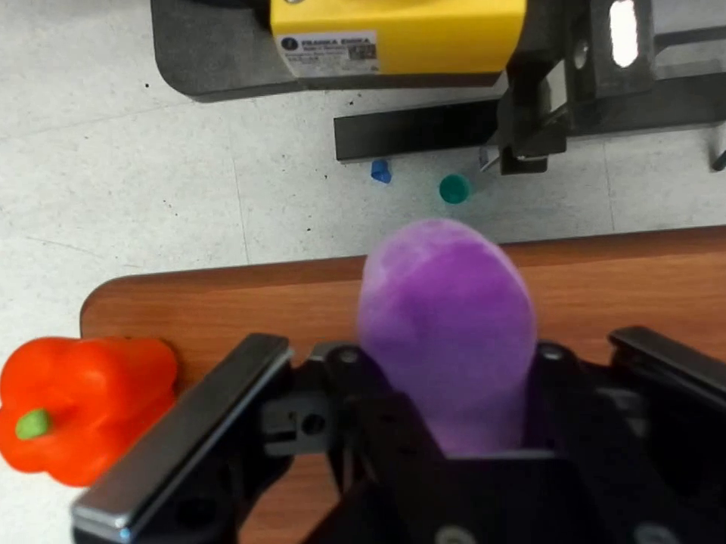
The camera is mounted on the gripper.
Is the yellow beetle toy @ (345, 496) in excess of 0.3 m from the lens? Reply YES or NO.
No yellow beetle toy in view, so I can't say.
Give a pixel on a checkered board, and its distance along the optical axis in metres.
There isn't a checkered board in this view.
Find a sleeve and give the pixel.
I don't see any sleeve in this image.
Where in the image can you see any toy?
(445, 324)
